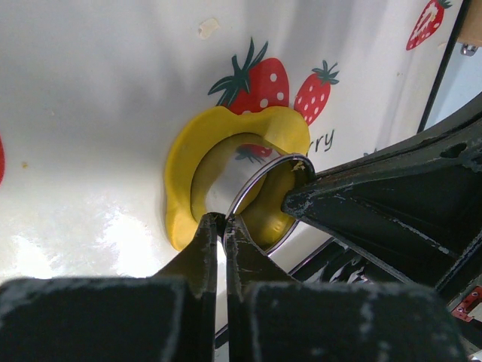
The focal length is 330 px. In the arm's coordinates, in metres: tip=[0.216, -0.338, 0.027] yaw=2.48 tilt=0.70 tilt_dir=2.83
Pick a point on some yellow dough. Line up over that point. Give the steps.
Yellow dough: pixel (178, 181)
Where the gripper would land: (204, 205)
Gap right in the image ≈ -0.009 m
Gap up in the image ≈ 0.015 m
Image right, in the arm's axes = (cos(yaw), sin(yaw)) = (cos(2.48), sin(2.48)) = (-0.789, 0.614)
Image up, in the arm's axes = (-sin(yaw), cos(yaw)) = (-0.614, -0.789)
Move = gap right · image right + gap up · image up = -0.009 · (-0.789, 0.614) + 0.015 · (-0.614, -0.789) = (-0.002, -0.017) m
Goal = tip + move = (0.216, -0.338) + (-0.002, -0.017) = (0.214, -0.355) m
Length of the move = √((-0.002)² + (-0.017)²) = 0.017 m
Lined up to begin with (within 0.02 m)? 0.017 < 0.02, so yes
